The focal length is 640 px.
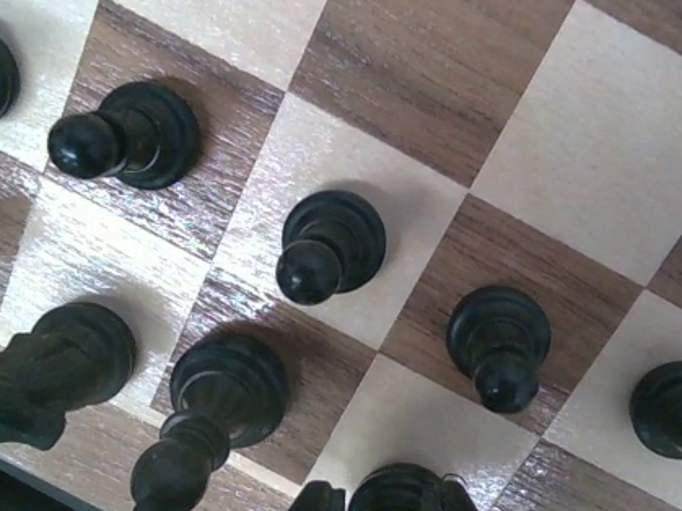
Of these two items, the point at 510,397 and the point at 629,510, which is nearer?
the point at 510,397

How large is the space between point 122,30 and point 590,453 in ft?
0.32

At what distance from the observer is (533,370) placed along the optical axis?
78 mm

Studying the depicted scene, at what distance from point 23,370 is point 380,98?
0.07 meters

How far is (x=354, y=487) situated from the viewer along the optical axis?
0.11 m

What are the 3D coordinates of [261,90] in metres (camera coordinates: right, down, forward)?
(-0.012, -0.024, 0.097)

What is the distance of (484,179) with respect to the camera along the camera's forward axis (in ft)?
0.31

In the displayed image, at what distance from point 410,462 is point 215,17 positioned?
3.04 inches

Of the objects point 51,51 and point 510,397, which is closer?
point 510,397

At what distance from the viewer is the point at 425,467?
4.21 inches

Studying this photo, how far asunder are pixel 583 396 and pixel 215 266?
0.06 m

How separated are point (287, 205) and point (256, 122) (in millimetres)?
13

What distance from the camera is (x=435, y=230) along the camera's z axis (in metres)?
0.10

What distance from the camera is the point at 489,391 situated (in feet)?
0.26

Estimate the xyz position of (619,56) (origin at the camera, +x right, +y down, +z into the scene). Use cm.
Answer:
(3.8, -2.7, 8.7)

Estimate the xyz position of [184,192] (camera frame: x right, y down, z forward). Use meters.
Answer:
(-0.024, -0.010, 0.103)

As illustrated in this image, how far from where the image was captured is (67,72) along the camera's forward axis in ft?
0.33

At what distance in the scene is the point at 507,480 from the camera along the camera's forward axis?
10.5 centimetres

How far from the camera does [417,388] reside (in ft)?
0.34

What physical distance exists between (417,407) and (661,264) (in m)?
0.04
